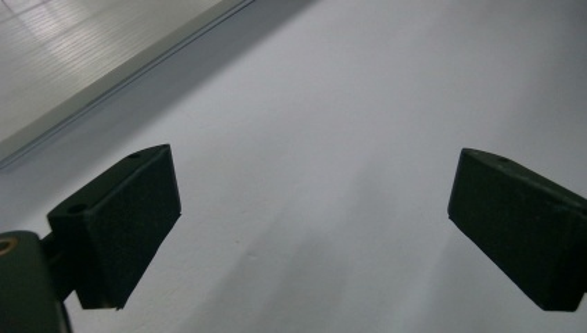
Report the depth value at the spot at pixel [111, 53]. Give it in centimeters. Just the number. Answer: 19.9
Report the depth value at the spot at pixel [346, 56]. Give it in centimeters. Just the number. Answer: 20.9
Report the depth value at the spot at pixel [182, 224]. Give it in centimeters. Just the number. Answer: 14.6
